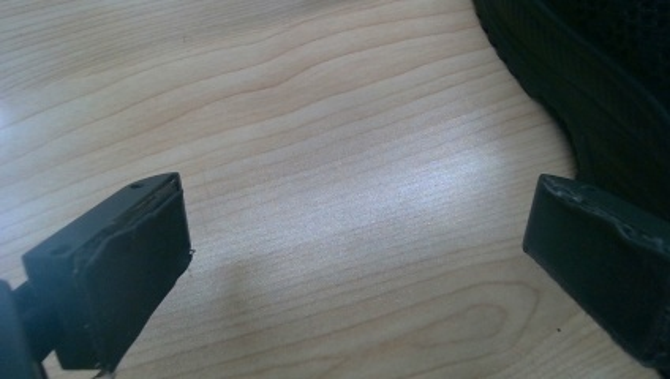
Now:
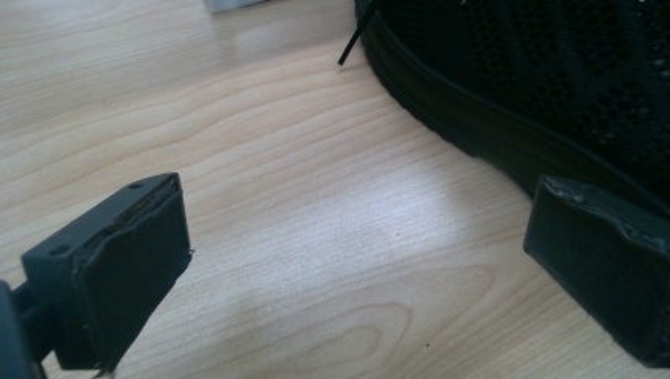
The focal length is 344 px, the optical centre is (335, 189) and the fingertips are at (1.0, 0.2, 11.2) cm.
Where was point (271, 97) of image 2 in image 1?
[368, 42]
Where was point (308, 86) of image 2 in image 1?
[410, 32]
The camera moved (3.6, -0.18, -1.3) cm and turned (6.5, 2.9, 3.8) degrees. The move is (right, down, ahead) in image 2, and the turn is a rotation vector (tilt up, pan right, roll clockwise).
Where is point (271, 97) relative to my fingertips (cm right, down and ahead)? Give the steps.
Match in image 1: (368, 42)
Lens distortion: small
Corrected for the turn = (368, 42) rotated by (-6.5, -2.9, -3.8) degrees = (341, 85)
Parallax in x = 341 - 271 = 70 px
Pixels from centre = 341 - 335 = 6 px
Depth = (focal length × move right - pixels from centre × move ahead) / parallax = (344 × 3.6 - 6 × (-1.3)) / 70 = (1238.4 - (-7.8)) / 70 = 1246.2 / 70 = 17.8 cm
Right of the camera = (x - centre x) × depth / focal length = (271 - 335) × 17.8 / 344 = -3.3 cm
Down from the camera = (y - centre y) × depth / focal length = (97 - 189) × 17.8 / 344 = -4.8 cm
Offset = (right, down, depth) - fingertips = (-3.3, -4.8, 17.8) - (1.0, 0.2, 11.2) = (-4.3, -5.0, 6.6) cm
Between the fingers? no
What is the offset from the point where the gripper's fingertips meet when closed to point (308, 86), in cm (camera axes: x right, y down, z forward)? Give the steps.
Match in image 1: (410, 32)
Lens distortion: small
Corrected for the turn = (410, 32) rotated by (-6.5, -2.9, -3.8) degrees = (380, 74)
Parallax in x = 380 - 308 = 72 px
Pixels from centre = 380 - 335 = 45 px
Depth = (focal length × move right - pixels from centre × move ahead) / parallax = (344 × 3.6 - 45 × (-1.3)) / 72 = (1238.4 - (-58.5)) / 72 = 1296.9 / 72 = 18.0 cm
Right of the camera = (x - centre x) × depth / focal length = (308 - 335) × 18.0 / 344 = -1.4 cm
Down from the camera = (y - centre y) × depth / focal length = (86 - 189) × 18.0 / 344 = -5.4 cm
Offset = (right, down, depth) - fingertips = (-1.4, -5.4, 18.0) - (1.0, 0.2, 11.2) = (-2.4, -5.6, 6.8) cm
Between the fingers? no
